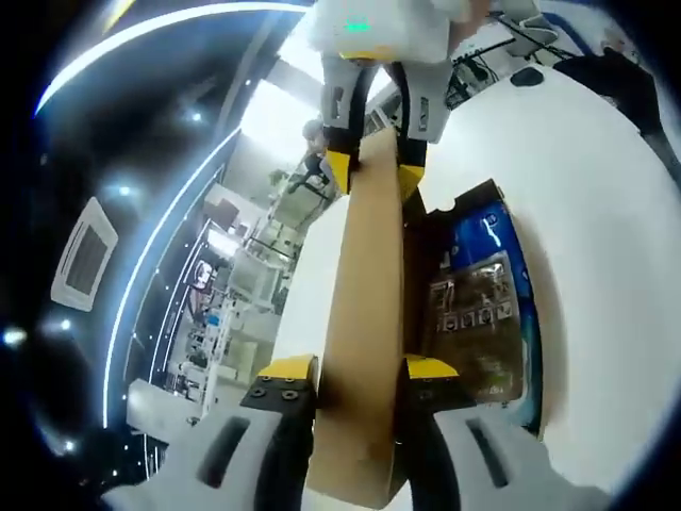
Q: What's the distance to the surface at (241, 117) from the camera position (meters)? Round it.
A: Looks like 3.55 meters.
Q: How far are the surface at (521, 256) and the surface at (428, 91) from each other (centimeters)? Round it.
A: Roughly 19 centimeters in a straight line.
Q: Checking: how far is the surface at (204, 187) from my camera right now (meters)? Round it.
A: Maybe 3.80 meters.
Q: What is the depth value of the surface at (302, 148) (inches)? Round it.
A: About 161 inches.
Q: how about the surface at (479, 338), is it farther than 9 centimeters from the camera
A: yes
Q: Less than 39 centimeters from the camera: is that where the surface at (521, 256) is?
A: yes
